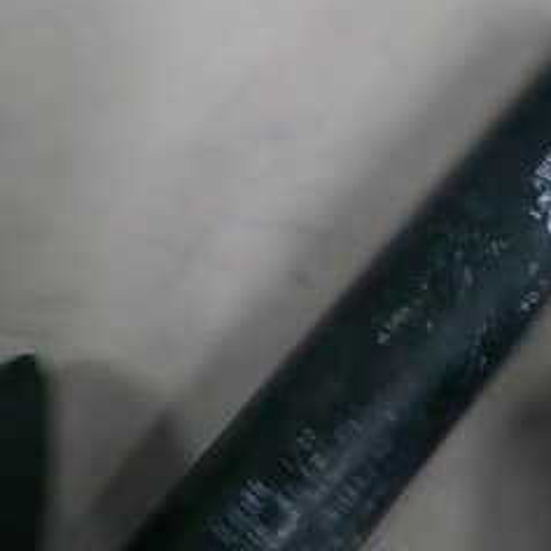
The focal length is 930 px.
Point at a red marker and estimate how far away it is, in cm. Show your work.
Position in the image: (414, 349)
Edges: (279, 368), (416, 473)
Size in the image = sqrt((416 - 279)^2 + (473 - 368)^2) = 173 px
Physical size: about 1.7 cm
Depth = focal length * physical size / size in the image = 930 * 1.7 / 173 = 9.1 cm
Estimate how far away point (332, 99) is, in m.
0.115
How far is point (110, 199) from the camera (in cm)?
11.2
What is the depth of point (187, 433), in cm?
10.0
